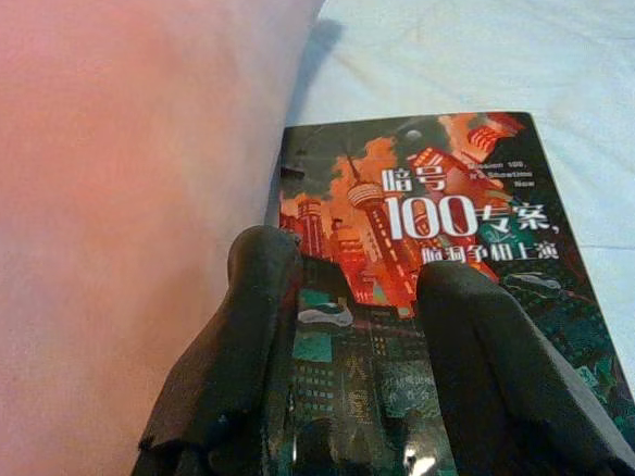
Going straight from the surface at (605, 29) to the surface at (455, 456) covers 360 mm.
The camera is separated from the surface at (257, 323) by 69 mm.
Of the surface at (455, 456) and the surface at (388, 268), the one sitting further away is the surface at (388, 268).
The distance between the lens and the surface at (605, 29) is 322 mm.
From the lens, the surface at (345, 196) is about 241 mm away.
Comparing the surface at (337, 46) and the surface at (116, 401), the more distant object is the surface at (337, 46).
